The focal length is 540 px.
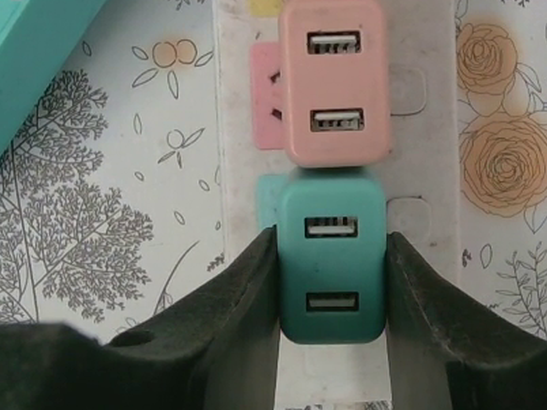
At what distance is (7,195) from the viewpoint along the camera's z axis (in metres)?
0.214

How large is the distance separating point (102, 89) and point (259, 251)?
11.4 centimetres

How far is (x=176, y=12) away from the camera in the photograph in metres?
0.200

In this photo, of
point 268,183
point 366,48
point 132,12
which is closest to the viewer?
point 366,48

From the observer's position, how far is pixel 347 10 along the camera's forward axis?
0.123m

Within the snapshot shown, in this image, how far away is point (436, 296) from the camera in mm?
94

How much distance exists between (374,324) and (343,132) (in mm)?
47

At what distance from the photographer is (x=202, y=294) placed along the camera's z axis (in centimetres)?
10.0

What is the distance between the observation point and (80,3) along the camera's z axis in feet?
0.566

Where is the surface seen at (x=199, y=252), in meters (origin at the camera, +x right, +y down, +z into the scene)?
(-0.028, 0.018, 0.210)

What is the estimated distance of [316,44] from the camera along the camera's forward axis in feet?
0.413

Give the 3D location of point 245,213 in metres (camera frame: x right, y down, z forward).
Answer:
(-0.008, 0.002, 0.174)

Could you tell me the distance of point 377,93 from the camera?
12.4 centimetres

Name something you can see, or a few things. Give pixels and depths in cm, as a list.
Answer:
- teal plug (331,298): 13.1 cm

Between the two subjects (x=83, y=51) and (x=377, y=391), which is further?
(x=83, y=51)

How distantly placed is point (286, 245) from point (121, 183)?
0.331 feet

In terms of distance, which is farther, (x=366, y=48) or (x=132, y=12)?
(x=132, y=12)

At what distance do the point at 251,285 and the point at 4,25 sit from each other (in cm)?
11.6
